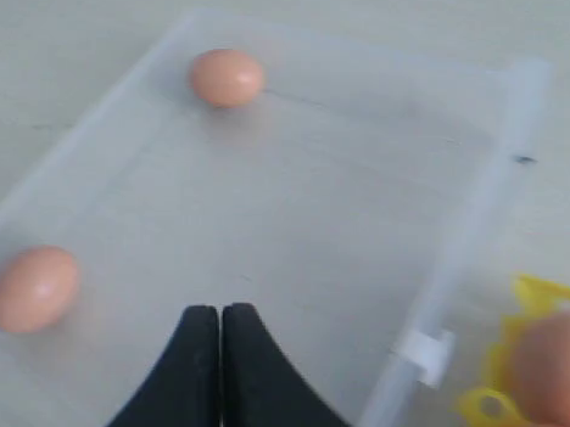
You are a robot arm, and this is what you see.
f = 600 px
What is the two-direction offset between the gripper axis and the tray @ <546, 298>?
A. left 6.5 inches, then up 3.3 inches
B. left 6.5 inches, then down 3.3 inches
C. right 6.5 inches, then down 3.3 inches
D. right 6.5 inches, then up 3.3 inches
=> C.
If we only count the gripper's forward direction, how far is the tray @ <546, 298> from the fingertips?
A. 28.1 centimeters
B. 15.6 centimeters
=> B.
